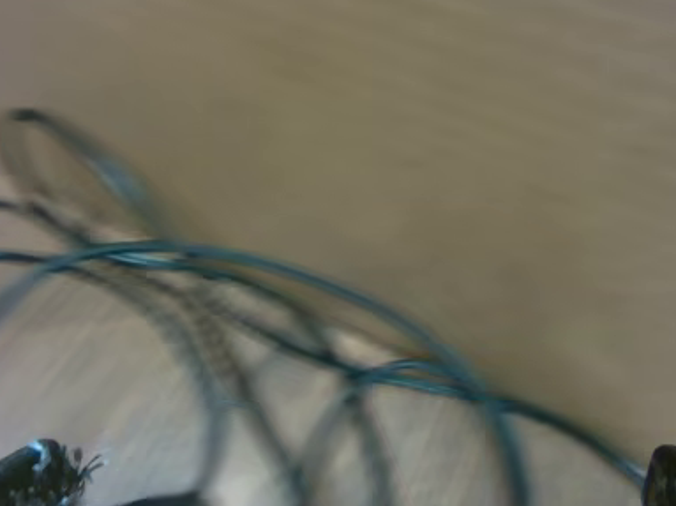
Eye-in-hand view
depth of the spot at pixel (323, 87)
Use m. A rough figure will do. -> 0.15 m.
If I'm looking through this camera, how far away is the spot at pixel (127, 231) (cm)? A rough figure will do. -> 28 cm.
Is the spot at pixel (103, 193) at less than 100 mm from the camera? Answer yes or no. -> No.
